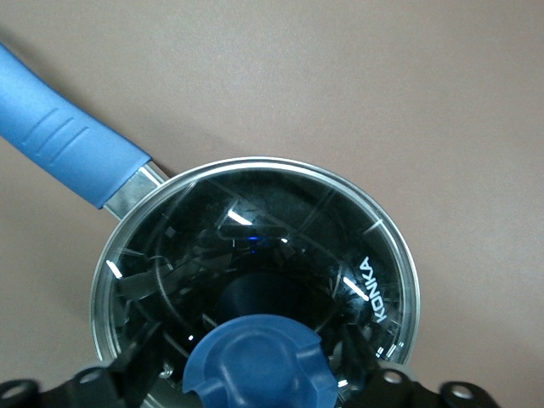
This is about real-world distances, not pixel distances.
Operator: Any idea how far the spot at pixel x=192, y=324 is from the spot at pixel x=337, y=205?
Robot: As the crow flies, the spot at pixel x=192, y=324 to the spot at pixel x=337, y=205 is 101 mm.
Operator: How far is the spot at pixel x=507, y=20 located from the spot at pixel x=465, y=103?
Robot: The direct distance between the spot at pixel x=507, y=20 and the spot at pixel x=465, y=103 works out to 62 mm.
Operator: Estimate how far from the lens the spot at pixel x=142, y=223 is.
Robot: The photo places the spot at pixel x=142, y=223 at a depth of 164 mm.
